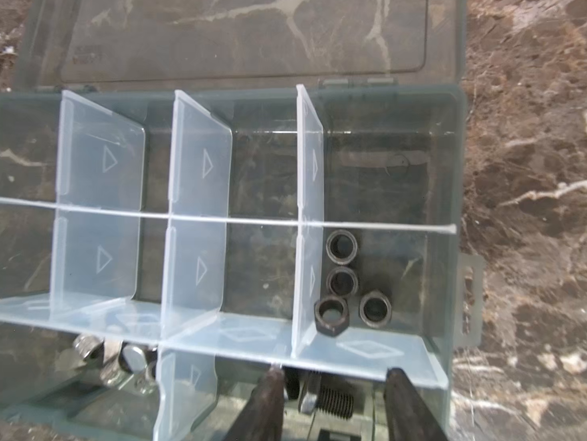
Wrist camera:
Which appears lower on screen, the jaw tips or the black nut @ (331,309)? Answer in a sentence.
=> In the shot, the jaw tips appear lower than the black nut @ (331,309).
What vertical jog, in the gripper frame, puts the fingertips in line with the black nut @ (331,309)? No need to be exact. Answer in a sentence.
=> Go 3 centimetres down.
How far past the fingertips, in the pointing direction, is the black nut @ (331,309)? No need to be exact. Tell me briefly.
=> About 7 centimetres, forward only.
